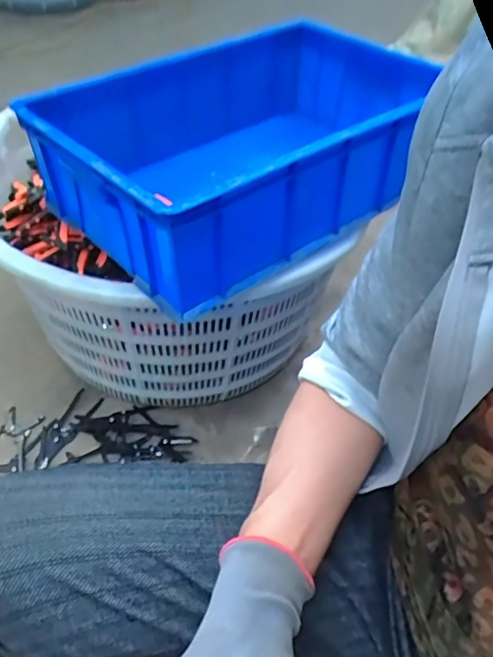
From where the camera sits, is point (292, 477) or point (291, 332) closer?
point (292, 477)

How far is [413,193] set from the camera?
0.915ft

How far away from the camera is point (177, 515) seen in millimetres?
375

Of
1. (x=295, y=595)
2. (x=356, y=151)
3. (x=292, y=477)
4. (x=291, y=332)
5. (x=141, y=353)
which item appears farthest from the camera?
(x=291, y=332)

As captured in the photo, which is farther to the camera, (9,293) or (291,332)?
(9,293)

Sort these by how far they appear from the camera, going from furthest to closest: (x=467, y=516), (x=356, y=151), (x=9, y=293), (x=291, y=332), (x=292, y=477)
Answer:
(x=9, y=293), (x=291, y=332), (x=356, y=151), (x=292, y=477), (x=467, y=516)

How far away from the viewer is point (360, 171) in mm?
654

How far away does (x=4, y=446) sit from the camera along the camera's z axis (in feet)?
2.723

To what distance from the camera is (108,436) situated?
2.767 feet

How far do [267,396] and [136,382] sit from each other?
0.229 metres

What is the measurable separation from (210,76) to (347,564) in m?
0.701

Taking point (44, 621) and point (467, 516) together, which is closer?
point (467, 516)

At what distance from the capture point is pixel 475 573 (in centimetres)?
27.1

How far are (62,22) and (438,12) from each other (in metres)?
1.084

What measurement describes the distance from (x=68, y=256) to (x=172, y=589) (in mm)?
538

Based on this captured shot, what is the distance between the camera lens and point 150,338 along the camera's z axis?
73.0cm

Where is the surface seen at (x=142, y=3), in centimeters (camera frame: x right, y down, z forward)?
(-37.7, -118.1, 197.3)

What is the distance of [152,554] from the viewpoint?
35.7 centimetres

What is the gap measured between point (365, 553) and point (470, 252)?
0.844 ft

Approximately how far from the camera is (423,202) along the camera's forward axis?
0.275 metres

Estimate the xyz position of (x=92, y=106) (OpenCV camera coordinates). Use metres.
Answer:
(-0.196, -0.284, 0.691)

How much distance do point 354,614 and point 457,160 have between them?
32.1 cm

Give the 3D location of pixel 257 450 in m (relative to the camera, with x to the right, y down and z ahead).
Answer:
(0.018, 0.194, 0.854)
